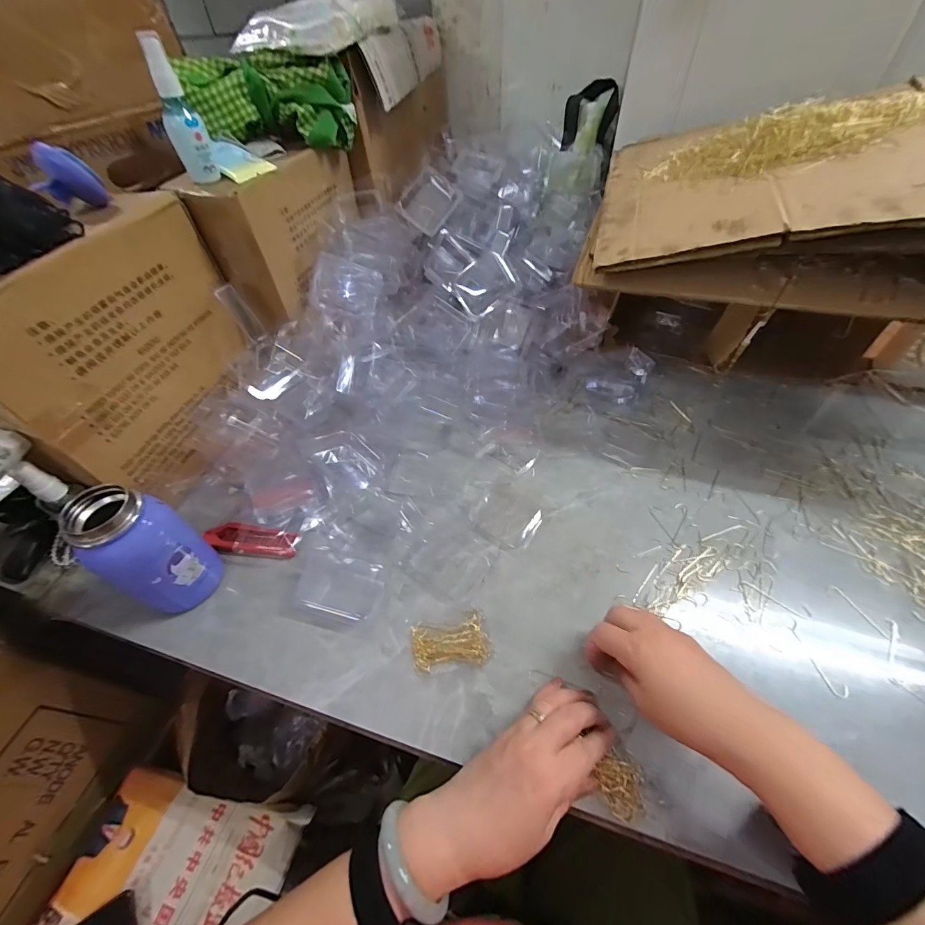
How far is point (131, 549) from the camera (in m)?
0.346
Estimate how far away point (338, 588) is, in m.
0.400
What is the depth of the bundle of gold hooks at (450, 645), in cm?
37.7
